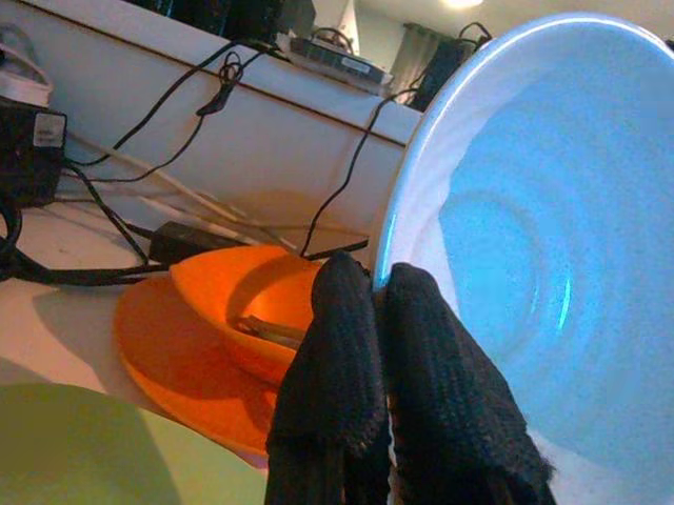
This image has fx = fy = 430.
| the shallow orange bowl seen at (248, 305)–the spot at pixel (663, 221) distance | 30.0 centimeters |
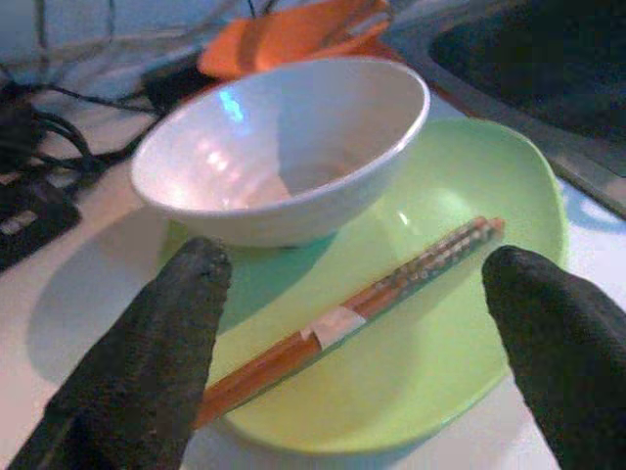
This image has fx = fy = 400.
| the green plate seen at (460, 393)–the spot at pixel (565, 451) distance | 7.4 centimeters |
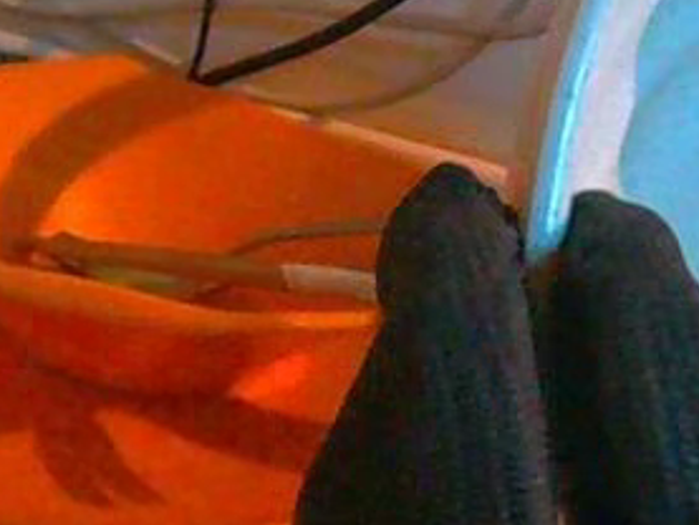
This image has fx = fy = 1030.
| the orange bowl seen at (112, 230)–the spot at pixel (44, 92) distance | 5.8 centimeters |
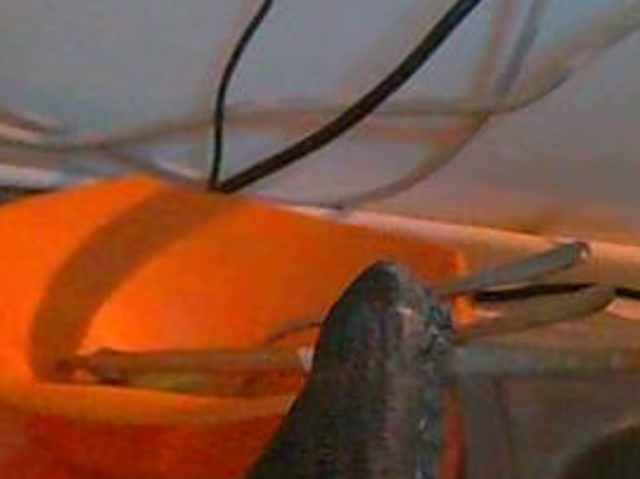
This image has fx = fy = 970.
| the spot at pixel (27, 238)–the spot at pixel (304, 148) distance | 11.6 centimeters |
